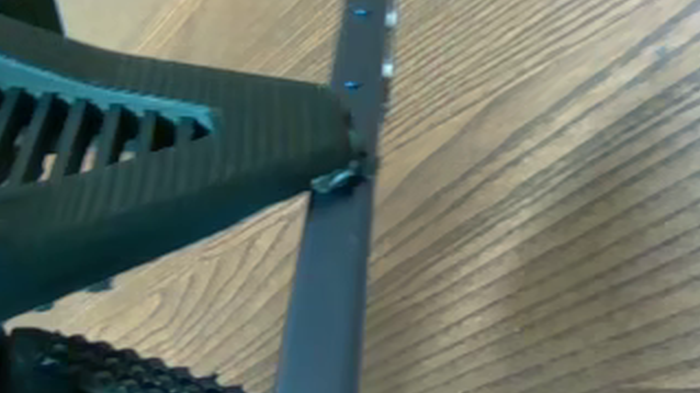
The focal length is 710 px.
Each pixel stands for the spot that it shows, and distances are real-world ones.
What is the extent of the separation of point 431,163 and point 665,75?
0.098 m

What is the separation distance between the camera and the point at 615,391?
21.9 cm

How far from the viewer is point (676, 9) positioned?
240 mm

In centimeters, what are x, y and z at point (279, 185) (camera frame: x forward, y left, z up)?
(8.3, 0.8, 0.1)

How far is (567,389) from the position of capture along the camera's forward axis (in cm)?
23.1

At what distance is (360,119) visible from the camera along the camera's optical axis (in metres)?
0.097

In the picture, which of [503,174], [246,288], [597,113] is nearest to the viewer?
[597,113]

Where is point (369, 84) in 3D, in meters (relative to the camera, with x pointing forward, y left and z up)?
(0.102, -0.003, 0.016)

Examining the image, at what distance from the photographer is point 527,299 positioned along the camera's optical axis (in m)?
0.251

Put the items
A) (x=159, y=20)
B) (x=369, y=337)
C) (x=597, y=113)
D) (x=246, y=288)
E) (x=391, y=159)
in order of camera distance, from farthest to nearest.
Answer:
(x=159, y=20)
(x=246, y=288)
(x=391, y=159)
(x=369, y=337)
(x=597, y=113)

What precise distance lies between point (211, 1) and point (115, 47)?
0.508ft

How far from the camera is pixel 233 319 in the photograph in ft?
1.243

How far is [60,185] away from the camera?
0.249 ft

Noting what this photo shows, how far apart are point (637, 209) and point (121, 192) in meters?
0.193

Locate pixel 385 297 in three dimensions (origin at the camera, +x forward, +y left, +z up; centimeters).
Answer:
(30.1, -1.4, -4.3)

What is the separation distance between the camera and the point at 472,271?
272 mm

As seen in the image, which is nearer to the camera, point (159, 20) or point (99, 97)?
point (99, 97)

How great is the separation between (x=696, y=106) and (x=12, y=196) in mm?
211

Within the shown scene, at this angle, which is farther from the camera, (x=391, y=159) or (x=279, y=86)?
(x=391, y=159)

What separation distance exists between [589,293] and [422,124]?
0.111 m

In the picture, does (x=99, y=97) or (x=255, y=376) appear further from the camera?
(x=255, y=376)

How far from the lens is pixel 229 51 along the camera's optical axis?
0.464 m

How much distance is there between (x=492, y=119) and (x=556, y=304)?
0.080 metres
